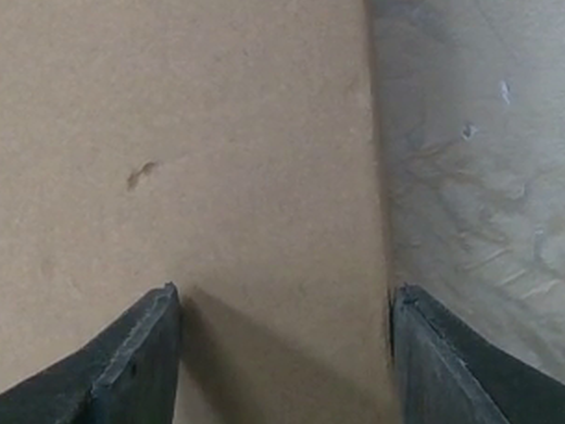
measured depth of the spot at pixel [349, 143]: 14.6 centimeters
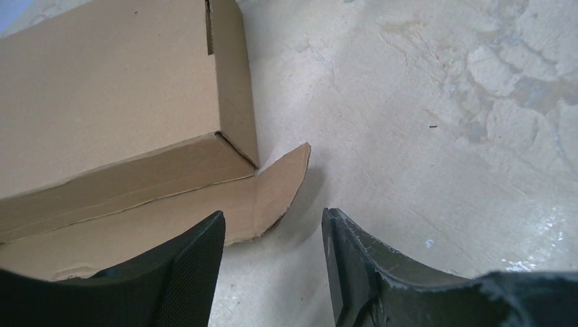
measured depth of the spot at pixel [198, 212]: 21.4 centimeters
